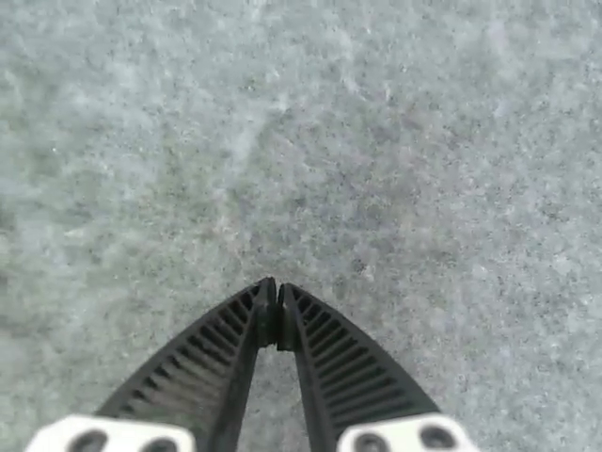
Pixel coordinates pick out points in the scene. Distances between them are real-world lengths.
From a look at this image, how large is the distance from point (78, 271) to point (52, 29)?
0.270ft

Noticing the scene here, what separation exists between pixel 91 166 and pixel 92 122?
0.015 meters

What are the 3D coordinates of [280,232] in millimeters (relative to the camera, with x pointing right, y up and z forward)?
(-6, -4, 150)

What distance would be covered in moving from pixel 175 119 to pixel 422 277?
0.106 m

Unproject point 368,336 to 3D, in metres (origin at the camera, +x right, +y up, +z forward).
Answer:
(0.017, -0.028, 0.103)

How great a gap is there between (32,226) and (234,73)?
8.4cm

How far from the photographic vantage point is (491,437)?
0.154 metres

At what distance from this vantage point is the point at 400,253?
159 mm

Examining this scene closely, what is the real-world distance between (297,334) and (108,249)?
2.70 inches

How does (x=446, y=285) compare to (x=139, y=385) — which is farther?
(x=446, y=285)

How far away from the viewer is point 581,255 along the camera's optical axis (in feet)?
0.582

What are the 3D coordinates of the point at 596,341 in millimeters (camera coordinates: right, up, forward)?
(121, -48, 172)

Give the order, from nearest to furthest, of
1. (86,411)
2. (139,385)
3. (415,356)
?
(139,385) < (86,411) < (415,356)

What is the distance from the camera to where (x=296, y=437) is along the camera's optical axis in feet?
0.454

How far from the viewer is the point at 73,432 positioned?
0.068 m

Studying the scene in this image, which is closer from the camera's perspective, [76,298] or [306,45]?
[76,298]

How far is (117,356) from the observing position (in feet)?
0.430

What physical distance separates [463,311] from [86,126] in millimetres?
148

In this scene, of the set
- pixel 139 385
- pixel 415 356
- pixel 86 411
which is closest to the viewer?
pixel 139 385

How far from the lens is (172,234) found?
0.464ft

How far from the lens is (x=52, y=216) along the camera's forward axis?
0.134m

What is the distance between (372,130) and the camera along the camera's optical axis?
166 mm

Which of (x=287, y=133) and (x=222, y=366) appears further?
(x=287, y=133)
